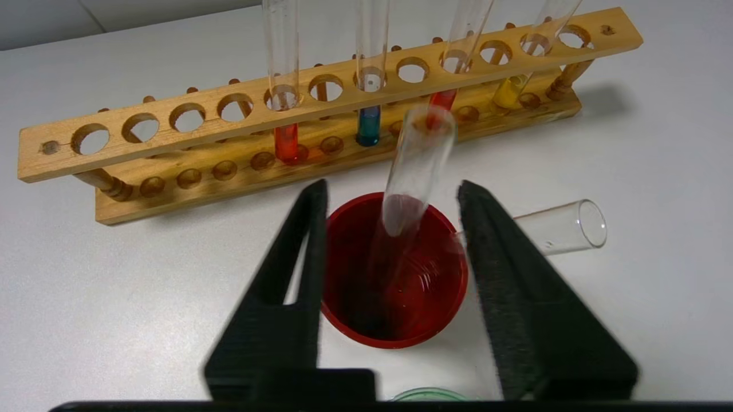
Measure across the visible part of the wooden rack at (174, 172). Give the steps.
Real size: about 40.9 cm
Edge pixels: (29, 182), (630, 50)
Size in pixels = sqrt((630 - 29)^2 + (182 - 50)^2) = 615 px
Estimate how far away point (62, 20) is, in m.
0.37
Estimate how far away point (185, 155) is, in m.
0.30
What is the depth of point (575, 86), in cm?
35.5
